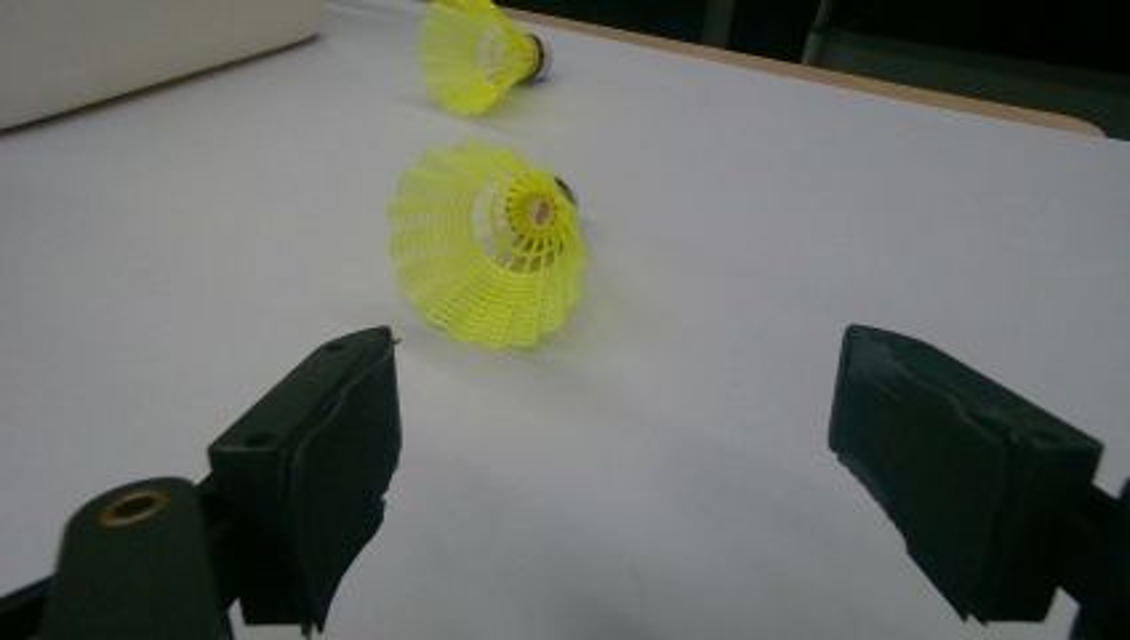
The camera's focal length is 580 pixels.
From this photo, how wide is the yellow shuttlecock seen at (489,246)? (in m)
0.063 meters

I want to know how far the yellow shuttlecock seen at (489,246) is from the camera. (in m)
0.217 meters

